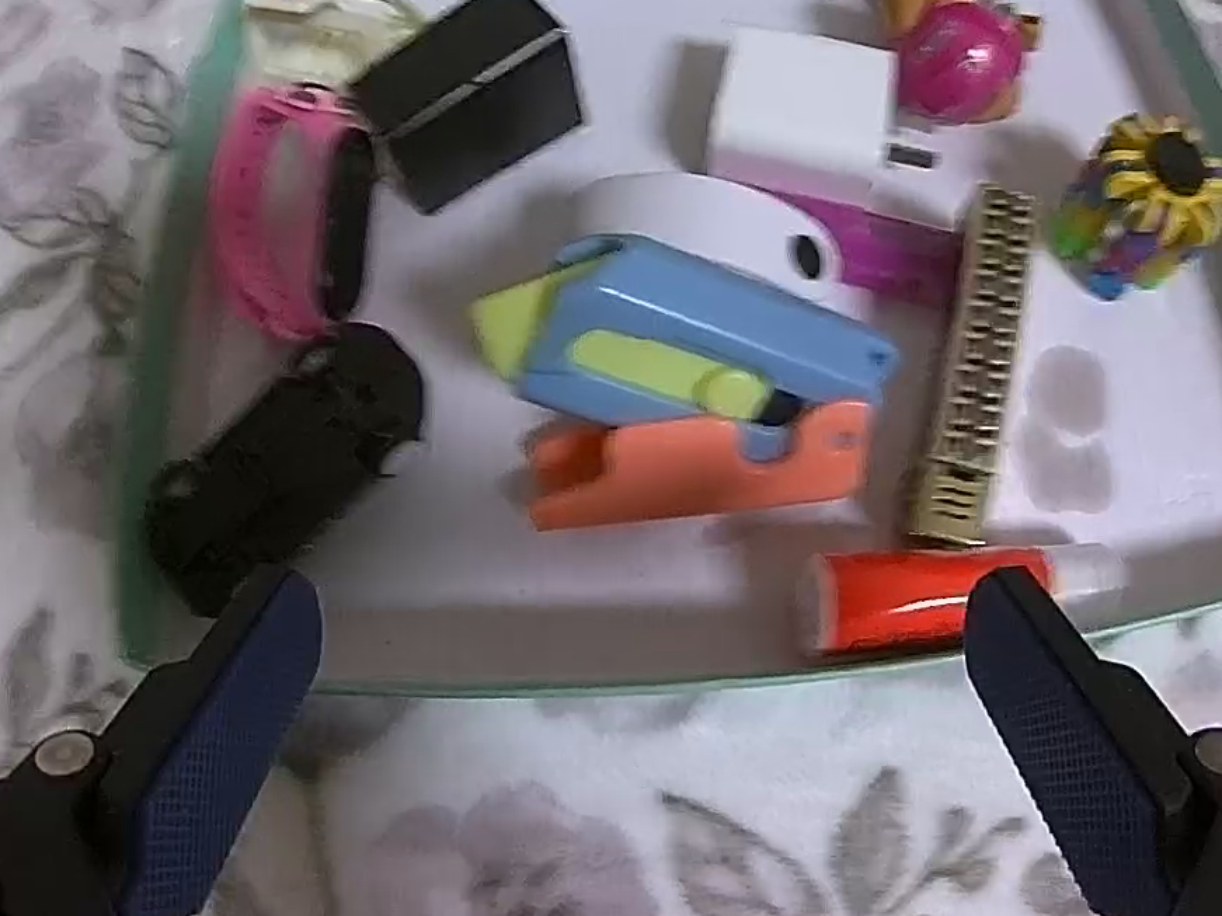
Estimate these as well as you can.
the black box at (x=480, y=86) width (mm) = 50
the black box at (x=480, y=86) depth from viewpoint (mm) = 193
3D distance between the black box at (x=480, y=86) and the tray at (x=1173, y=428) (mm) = 195
